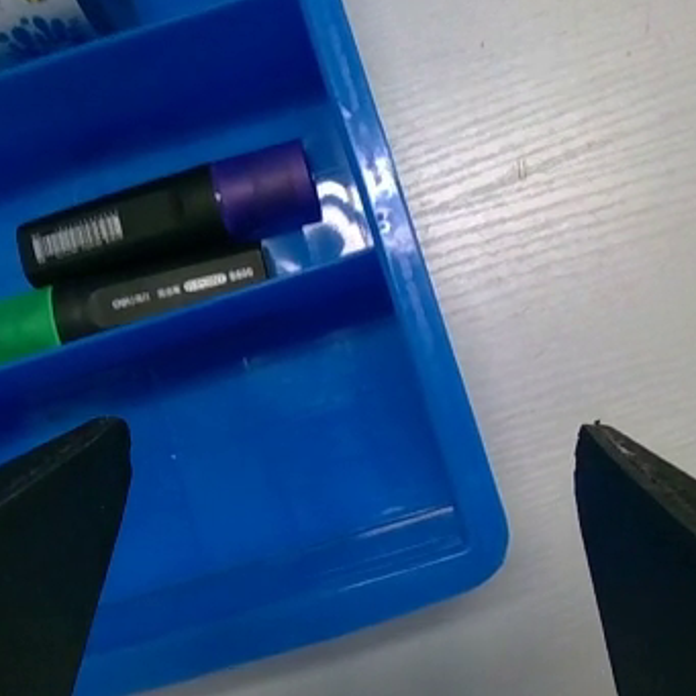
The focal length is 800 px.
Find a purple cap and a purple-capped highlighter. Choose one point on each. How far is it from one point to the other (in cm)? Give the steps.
Purple cap: pixel (266, 192), depth ≈ 27.0 cm
Purple-capped highlighter: pixel (209, 209), depth ≈ 26.9 cm
Gap in the image plane ≈ 2.0 cm
Depth gap = 27.0 − 26.9 = 0.1 cm
Total distance = √(gap in the image plane² + depth gap²) = √(2.0² + 0.1²) = 2.0 cm
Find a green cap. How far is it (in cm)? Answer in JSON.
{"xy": [9, 329], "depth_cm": 26.8}
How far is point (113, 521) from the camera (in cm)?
14.3
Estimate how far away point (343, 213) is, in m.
0.282
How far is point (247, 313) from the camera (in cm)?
25.1
